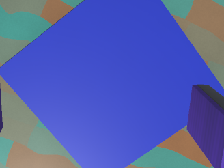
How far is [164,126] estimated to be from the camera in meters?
0.194

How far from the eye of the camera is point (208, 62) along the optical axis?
0.189 metres

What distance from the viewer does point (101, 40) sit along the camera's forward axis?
17.1 cm

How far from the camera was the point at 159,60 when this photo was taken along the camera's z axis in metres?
0.180

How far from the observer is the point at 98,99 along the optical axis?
183 millimetres

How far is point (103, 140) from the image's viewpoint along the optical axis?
0.192 metres

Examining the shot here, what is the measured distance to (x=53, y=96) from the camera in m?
0.178

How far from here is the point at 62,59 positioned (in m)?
0.171

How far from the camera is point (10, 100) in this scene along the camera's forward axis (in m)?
0.180
